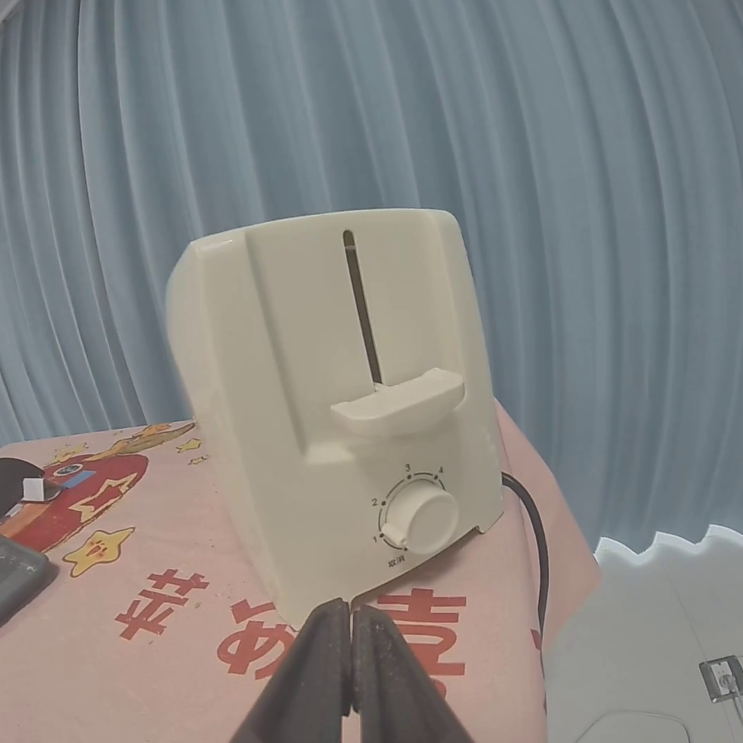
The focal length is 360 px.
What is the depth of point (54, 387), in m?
1.344
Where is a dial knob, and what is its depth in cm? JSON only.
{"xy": [422, 512], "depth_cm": 13.4}
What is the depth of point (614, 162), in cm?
58.2
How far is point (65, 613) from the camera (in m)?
0.167
